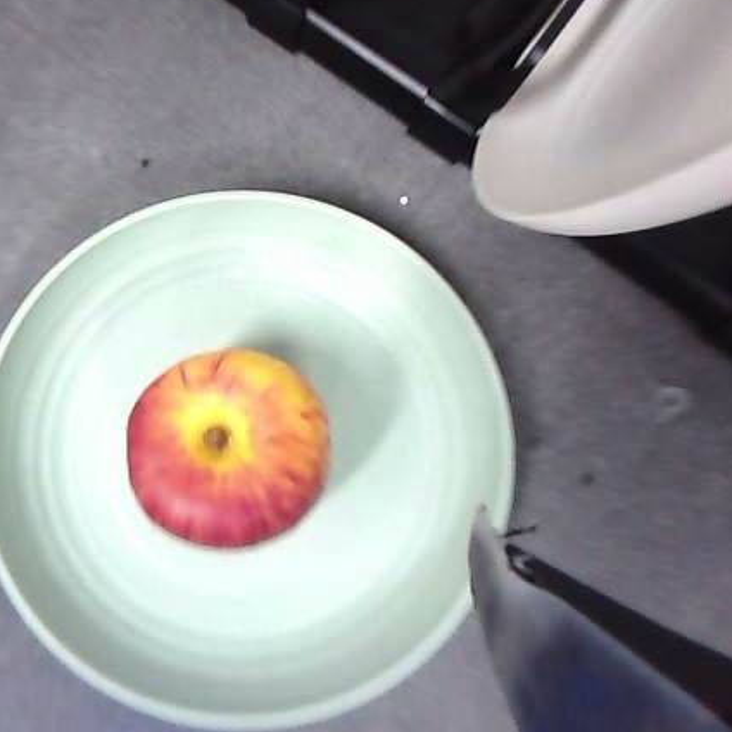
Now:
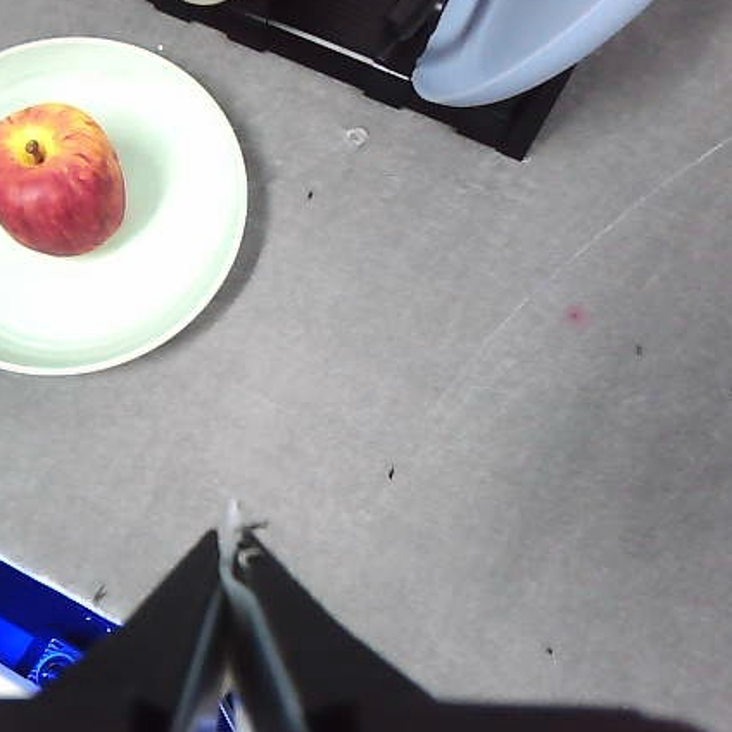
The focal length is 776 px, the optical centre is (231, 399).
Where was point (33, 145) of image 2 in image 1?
[218, 435]
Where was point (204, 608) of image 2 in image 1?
on the gripper
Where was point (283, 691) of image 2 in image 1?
on the gripper
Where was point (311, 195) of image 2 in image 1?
[589, 481]
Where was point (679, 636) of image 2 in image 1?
out of view
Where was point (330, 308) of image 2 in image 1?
hidden
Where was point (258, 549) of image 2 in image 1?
on the gripper
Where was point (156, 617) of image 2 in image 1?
on the gripper
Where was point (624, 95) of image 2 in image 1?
out of view
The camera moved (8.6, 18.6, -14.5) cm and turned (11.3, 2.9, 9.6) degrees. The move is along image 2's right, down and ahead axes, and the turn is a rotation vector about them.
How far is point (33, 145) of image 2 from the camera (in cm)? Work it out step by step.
Match in image 1: (218, 435)
Lens distortion: small
With the camera's turn undone = (218, 435) rotated by (-11.3, -2.9, -9.6) degrees = (197, 596)
Shift in y = 596 − 145 = 451 px
Pixels from centre = 596 − 399 = 197 px
Depth = (focal length × move down − pixels from centre × move ahead) ÷ shift = (776 × 18.6 − 197 × (-14.5)) ÷ 451 = (14433.6 − (-2856.5)) ÷ 451 = 17290.1 ÷ 451 = 38.3 cm
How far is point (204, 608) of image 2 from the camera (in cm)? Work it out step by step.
Match in image 1: it moves with the camera, so can't triangulate
Depth ≈ 10.1 cm
